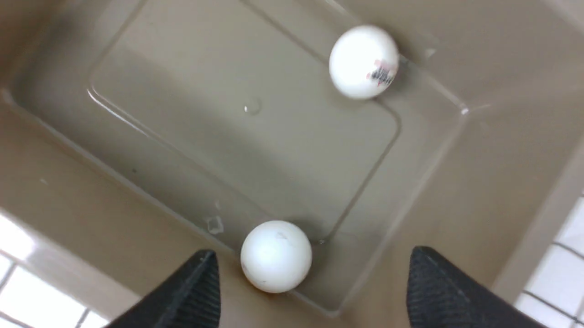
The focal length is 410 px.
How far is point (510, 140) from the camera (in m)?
0.234
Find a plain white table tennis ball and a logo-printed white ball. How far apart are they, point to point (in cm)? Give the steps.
Plain white table tennis ball: at (276, 257), depth ~ 21.8 cm
Logo-printed white ball: at (363, 61), depth ~ 23.1 cm
Offset across the image ~ 11.7 cm
Depth offset = 23.1 - 21.8 = 1.3 cm
Total distance = sqrt(offset across the image**2 + depth offset**2) = sqrt(11.7**2 + 1.3**2) = 11.8 cm
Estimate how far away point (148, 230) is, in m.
0.207
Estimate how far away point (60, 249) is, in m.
0.151
